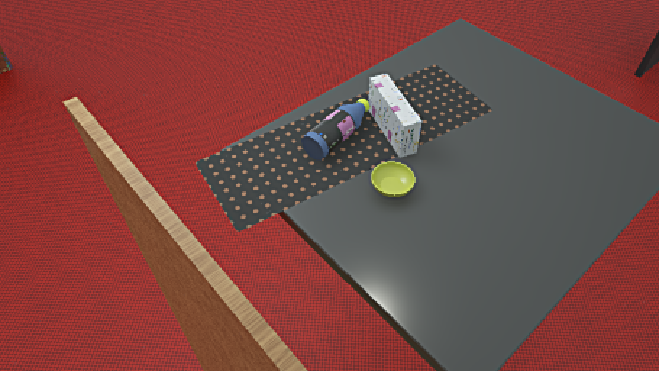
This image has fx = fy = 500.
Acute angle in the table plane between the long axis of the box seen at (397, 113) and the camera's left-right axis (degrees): 69
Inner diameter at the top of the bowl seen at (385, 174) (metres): 0.080
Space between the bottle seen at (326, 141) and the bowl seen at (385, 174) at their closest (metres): 0.096
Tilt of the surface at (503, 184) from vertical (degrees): 90
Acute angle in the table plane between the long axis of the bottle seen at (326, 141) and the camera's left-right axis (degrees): 50
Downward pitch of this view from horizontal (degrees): 50
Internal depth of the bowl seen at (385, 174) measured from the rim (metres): 0.023
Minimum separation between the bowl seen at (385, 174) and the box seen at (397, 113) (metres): 0.037
